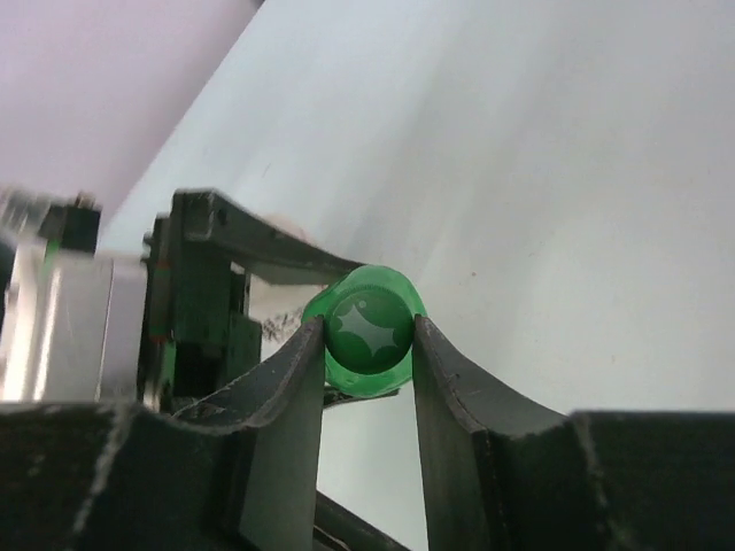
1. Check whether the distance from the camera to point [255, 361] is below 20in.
Yep
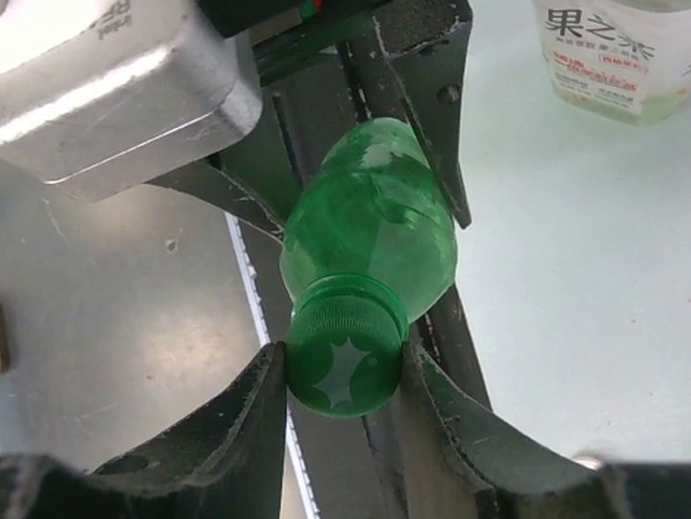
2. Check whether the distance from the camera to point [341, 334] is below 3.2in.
Nope
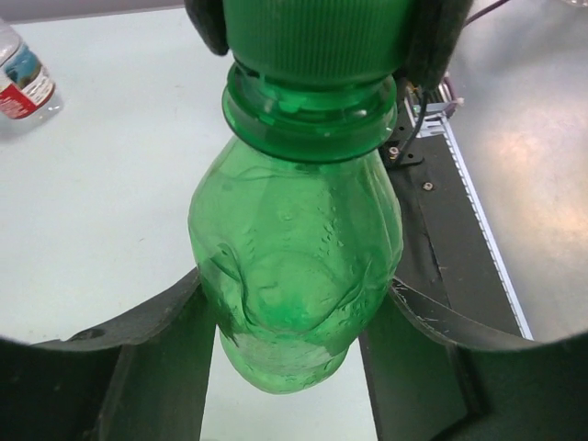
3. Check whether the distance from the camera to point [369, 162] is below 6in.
Yep
